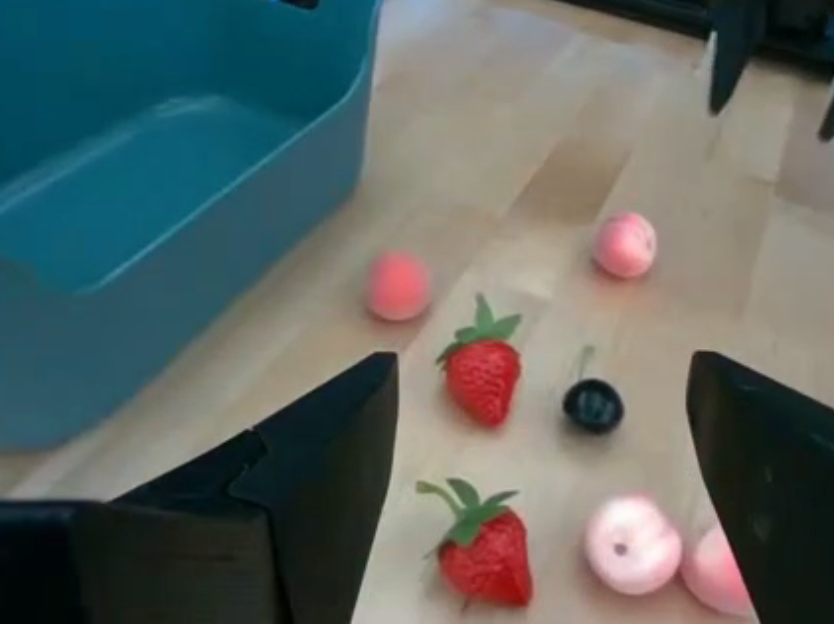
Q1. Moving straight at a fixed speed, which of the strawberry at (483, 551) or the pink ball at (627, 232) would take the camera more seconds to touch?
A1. The pink ball

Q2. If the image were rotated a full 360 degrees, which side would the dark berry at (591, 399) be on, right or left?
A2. Right

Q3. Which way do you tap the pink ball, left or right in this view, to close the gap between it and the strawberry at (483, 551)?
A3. Left

